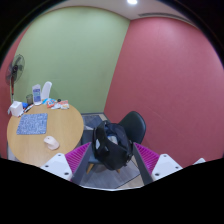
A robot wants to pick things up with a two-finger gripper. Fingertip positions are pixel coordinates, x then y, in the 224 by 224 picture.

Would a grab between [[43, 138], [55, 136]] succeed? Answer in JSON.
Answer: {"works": false, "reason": "slips"}

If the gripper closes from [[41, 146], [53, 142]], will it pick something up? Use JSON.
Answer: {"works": false, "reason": "finger_hits_object"}

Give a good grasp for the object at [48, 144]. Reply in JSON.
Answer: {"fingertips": [[47, 147], [55, 139]]}

